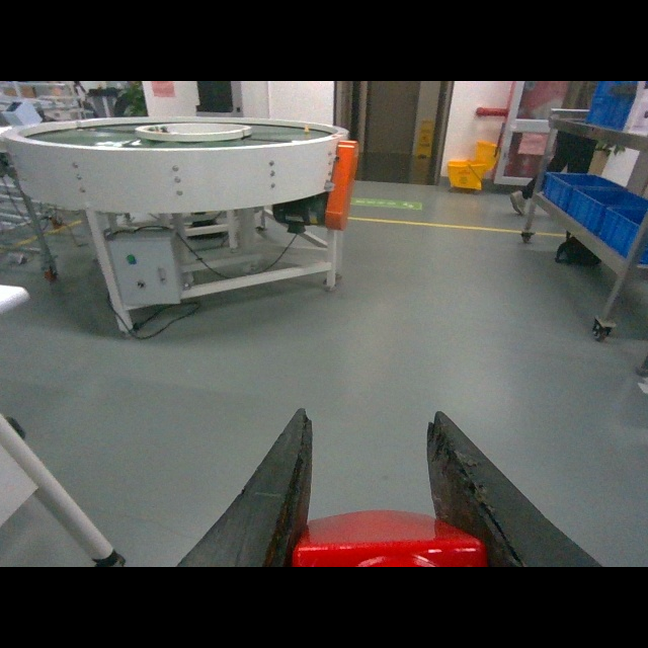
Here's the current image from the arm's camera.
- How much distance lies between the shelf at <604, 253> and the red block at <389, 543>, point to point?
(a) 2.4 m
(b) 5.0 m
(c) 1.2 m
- a
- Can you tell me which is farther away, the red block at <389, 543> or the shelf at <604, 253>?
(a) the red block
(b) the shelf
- b
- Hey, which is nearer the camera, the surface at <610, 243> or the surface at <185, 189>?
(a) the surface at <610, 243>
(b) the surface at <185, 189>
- b
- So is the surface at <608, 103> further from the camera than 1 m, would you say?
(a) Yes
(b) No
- a
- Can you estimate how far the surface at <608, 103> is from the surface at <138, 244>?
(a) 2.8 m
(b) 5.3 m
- a
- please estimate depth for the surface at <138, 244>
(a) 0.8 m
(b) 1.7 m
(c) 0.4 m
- b
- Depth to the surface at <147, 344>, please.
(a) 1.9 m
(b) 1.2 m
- a
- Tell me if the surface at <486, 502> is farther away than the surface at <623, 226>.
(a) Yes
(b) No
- b
